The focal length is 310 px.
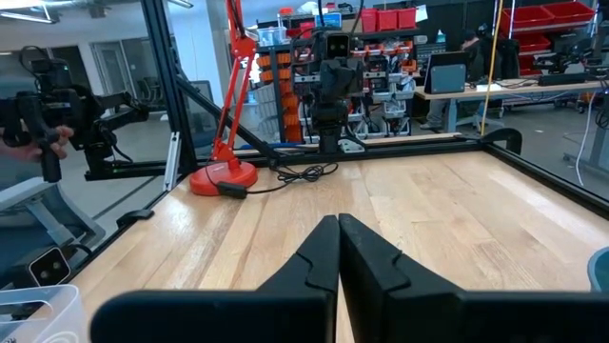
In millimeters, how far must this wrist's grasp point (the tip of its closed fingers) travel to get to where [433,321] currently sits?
69

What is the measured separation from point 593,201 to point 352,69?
1.335 ft

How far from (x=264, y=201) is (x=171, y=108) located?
344 mm

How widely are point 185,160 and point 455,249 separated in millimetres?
635

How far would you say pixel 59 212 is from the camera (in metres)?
1.151

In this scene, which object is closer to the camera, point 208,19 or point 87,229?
point 87,229

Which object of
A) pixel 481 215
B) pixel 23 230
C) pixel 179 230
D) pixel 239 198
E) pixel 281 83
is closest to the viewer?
pixel 481 215

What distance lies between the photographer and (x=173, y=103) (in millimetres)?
719

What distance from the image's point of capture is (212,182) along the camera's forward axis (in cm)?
62.8

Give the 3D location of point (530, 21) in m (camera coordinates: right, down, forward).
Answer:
(3.005, -2.026, 4.064)

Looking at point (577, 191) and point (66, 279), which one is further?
point (577, 191)

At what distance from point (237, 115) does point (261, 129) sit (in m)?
2.422

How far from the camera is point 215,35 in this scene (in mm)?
4142

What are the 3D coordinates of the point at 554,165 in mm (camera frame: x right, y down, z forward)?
(2138, -71, 2615)

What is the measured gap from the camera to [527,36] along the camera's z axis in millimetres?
4135

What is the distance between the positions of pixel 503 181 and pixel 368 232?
58.9 cm

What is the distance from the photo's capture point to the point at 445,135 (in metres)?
0.823

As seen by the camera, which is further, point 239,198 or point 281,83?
point 281,83

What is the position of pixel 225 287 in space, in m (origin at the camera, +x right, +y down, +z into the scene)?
(-0.095, 0.135, 0.364)

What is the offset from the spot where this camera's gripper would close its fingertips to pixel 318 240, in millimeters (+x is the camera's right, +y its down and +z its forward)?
(-7, -1, -27)

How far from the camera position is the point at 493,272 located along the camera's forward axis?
34.3 centimetres

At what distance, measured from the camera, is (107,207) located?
278.1cm

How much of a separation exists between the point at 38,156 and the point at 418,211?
1.872ft

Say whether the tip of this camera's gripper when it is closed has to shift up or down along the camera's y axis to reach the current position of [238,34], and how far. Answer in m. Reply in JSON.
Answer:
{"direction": "up", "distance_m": 0.300}

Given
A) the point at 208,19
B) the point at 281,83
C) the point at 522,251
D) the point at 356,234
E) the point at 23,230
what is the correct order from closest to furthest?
the point at 356,234
the point at 522,251
the point at 23,230
the point at 281,83
the point at 208,19

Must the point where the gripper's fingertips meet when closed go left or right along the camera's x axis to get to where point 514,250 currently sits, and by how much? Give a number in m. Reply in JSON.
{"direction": "right", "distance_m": 0.247}

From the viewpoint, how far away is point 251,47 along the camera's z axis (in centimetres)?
63.3
